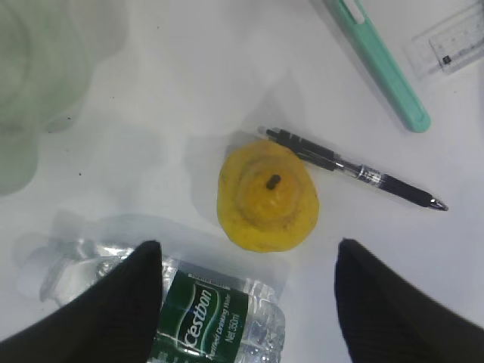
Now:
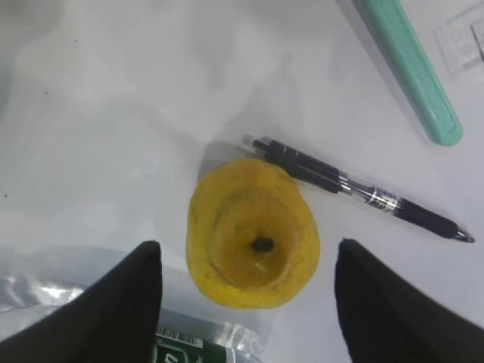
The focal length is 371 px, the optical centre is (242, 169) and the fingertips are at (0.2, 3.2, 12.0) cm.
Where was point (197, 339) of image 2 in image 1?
[225, 285]
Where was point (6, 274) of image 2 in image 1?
[77, 237]
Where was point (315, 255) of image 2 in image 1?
[315, 210]
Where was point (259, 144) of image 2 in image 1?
[271, 132]
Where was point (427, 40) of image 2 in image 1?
[397, 52]
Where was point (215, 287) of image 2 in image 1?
[240, 230]
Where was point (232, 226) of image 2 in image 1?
[252, 181]
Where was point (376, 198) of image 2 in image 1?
[363, 173]
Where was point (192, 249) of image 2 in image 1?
[222, 204]
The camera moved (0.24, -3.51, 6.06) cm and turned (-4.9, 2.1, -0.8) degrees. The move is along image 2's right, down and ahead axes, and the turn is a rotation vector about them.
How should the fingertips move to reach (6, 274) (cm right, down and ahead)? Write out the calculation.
Match in image 1: (77, 237)
Lens distortion: small
With the camera's turn undone = (77, 237) rotated by (4.9, -2.1, 0.8) degrees = (62, 203)
Shift in y = 203 - 274 = -71 px
Pixels from centre = 203 - 169 = 34 px
Depth = (focal length · move down - pixels from centre · move ahead) / shift = (371 · (-3.51) - 34 · 6.06) / (-71) = (-1302.21 - 206.04) / (-71) = -1508.25 / (-71) = 21.2 cm
Right of the camera ≈ -13.3 cm
Down from the camera ≈ 6.0 cm
Offset = (right, down, depth) - fingertips = (-13.3, 6.0, 21.2) - (0.2, 3.2, 12.0) = (-13.5, 2.8, 9.2) cm
Would closing now pinch that exact spot? no
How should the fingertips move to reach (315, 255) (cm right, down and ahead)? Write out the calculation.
Match in image 1: (315, 210)
Lens distortion: small
With the camera's turn undone = (315, 210) rotated by (4.9, -2.1, 0.8) degrees = (300, 179)
Shift in y = 179 - 255 = -76 px
Pixels from centre = 179 - 169 = 10 px
Depth = (focal length · move down - pixels from centre · move ahead) / shift = (371 · (-3.51) - 10 · 6.06) / (-76) = (-1302.21 - 60.6) / (-76) = -1362.81 / (-76) = 17.9 cm
Right of the camera = (x - centre x) · depth / focal length = (315 - 242) · 17.9 / 371 = 3.5 cm
Down from the camera = (y - centre y) · depth / focal length = (255 - 169) · 17.9 / 371 = 4.1 cm
Offset = (right, down, depth) - fingertips = (3.5, 4.1, 17.9) - (0.2, 3.2, 12.0) = (3.3, 0.9, 5.9) cm
Would closing now pinch that exact spot? no
